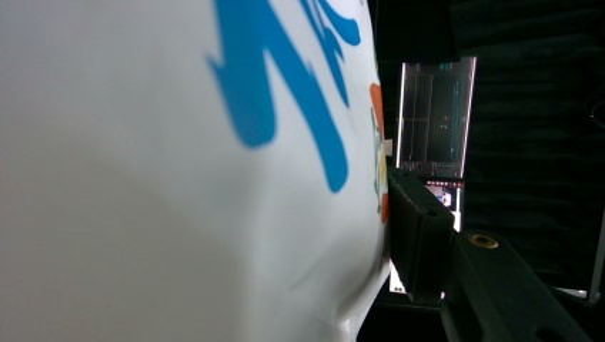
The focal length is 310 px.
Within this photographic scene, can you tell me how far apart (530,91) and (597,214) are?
0.937m

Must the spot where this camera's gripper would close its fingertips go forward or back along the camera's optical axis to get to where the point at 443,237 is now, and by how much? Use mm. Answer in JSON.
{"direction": "back", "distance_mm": 31}

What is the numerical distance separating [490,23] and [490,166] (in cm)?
92.7

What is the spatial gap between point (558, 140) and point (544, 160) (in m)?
0.150

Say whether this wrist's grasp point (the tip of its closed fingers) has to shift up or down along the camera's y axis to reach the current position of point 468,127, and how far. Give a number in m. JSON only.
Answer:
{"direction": "up", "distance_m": 0.290}

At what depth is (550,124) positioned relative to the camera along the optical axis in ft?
6.576

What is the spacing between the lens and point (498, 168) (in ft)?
6.885

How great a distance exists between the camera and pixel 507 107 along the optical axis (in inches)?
79.87

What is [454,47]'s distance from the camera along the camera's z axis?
174.5 cm

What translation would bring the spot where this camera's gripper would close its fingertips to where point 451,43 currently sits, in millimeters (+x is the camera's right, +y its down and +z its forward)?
(847, -740, 1639)

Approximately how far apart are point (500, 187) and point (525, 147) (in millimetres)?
307

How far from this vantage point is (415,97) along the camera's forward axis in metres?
1.943

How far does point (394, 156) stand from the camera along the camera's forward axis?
6.634 feet

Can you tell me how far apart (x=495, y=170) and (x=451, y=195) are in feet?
1.318

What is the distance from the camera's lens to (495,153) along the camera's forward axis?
6.842 ft

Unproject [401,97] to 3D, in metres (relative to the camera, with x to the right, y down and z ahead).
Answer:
(0.635, -0.470, 1.954)

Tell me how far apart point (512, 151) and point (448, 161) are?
490mm

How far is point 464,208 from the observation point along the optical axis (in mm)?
2181

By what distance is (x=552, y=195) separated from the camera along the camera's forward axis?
6.787 ft

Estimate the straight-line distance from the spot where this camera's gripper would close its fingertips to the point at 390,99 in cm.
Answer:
201.4

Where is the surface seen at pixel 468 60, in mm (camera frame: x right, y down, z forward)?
(1020, -678, 1873)

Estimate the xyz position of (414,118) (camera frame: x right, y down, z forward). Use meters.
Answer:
(0.719, -0.336, 1.964)
